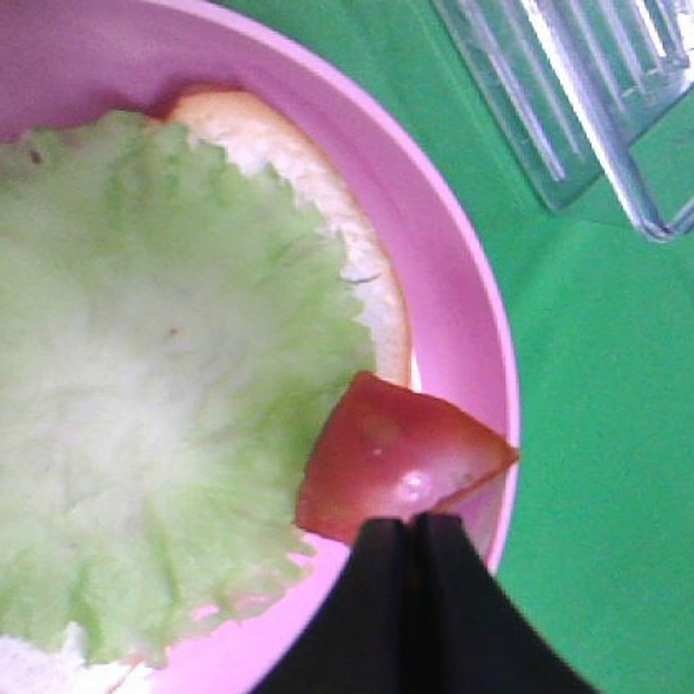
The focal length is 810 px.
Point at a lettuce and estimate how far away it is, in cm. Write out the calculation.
Position in the image: (96, 382)
Endpoints: (128, 113), (128, 663)
Apparent span = 663 − 113 = 550 px
True span ≈ 12.1 cm
Depth = focal length × true span ÷ apparent span = 810 × 12.1 ÷ 550 = 17.8 cm
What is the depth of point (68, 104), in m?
0.178
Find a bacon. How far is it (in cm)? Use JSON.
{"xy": [392, 456], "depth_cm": 17.1}
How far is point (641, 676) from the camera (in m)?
0.313
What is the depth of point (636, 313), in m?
0.285
